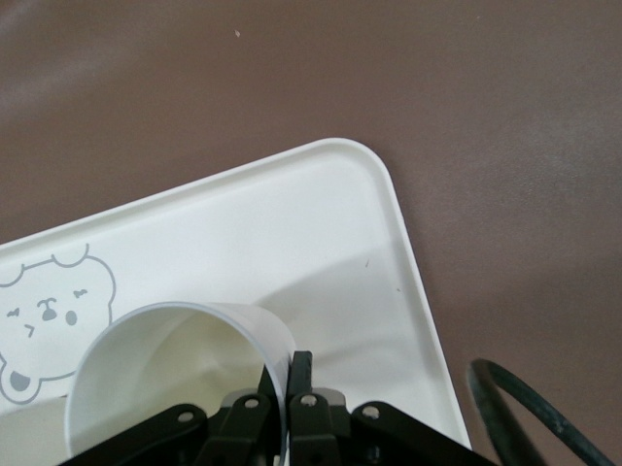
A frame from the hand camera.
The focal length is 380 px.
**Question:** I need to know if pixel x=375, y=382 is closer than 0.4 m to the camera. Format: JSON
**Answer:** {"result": true}

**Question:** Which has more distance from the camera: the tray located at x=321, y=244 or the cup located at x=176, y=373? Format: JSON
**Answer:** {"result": "tray"}

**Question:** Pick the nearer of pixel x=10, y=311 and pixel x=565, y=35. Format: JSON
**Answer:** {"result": "pixel x=565, y=35"}

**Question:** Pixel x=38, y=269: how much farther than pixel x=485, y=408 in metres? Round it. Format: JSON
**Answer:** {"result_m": 0.15}

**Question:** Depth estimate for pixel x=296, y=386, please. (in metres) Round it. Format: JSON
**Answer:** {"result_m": 0.13}

